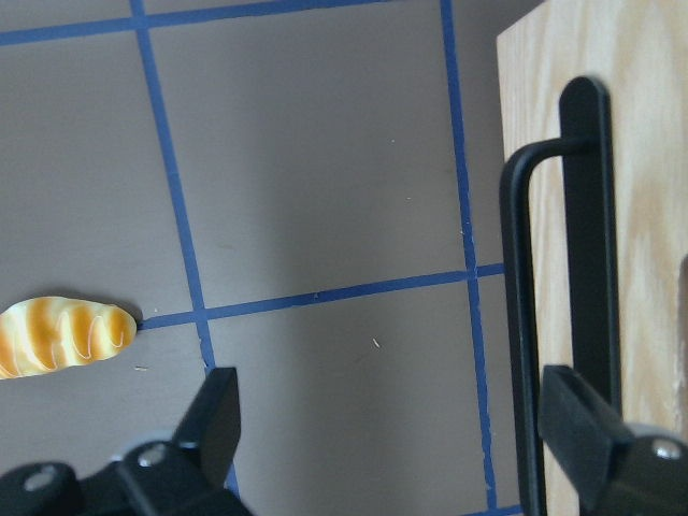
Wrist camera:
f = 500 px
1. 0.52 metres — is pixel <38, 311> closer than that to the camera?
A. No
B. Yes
B
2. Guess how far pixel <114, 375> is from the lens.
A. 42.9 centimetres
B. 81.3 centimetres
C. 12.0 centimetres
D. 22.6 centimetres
A
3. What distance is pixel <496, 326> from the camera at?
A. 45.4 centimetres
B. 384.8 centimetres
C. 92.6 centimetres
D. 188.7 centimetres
A
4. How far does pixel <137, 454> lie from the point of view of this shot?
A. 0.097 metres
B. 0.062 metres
A
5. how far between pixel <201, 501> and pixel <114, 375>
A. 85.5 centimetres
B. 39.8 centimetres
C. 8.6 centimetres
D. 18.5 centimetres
B
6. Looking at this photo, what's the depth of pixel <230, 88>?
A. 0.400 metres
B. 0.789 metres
A
